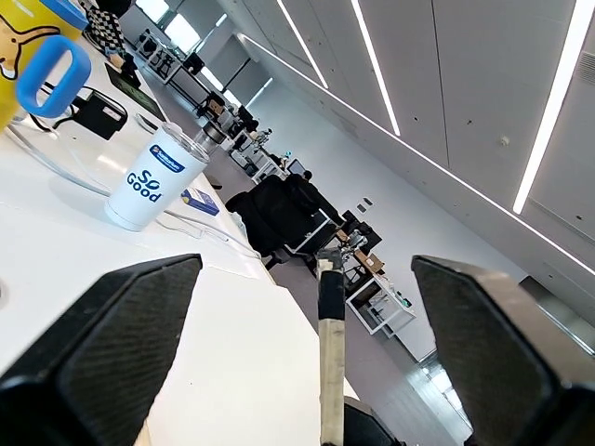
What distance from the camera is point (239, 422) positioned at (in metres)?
0.340

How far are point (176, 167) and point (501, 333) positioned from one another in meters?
0.454

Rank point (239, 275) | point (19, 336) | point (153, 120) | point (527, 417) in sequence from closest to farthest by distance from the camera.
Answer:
point (527, 417) < point (19, 336) < point (239, 275) < point (153, 120)

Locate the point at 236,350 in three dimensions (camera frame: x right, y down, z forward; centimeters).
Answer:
(-10.3, 16.6, 43.5)

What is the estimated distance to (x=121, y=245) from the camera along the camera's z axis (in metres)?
0.414

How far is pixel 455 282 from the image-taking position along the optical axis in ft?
0.230

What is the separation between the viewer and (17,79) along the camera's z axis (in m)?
0.318

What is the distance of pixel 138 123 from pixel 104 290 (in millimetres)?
1060

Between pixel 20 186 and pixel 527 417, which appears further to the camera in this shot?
pixel 20 186

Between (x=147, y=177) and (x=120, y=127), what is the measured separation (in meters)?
0.323

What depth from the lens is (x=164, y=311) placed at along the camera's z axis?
0.074 meters

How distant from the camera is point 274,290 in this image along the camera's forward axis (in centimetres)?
73.6

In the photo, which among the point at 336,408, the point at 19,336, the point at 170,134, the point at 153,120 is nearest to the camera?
the point at 336,408

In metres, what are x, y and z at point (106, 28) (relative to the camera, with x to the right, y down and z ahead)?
(-0.870, -0.951, 1.231)

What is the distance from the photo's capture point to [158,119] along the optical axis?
1.125m

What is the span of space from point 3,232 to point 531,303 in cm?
42.7

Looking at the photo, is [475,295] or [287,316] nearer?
[475,295]

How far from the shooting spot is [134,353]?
6.2 cm

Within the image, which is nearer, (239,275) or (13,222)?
(13,222)

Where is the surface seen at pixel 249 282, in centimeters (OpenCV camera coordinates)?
(-12.6, 9.1, 65.8)

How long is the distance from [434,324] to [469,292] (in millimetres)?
20

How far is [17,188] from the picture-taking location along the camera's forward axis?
0.346m

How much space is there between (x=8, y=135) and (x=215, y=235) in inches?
15.52
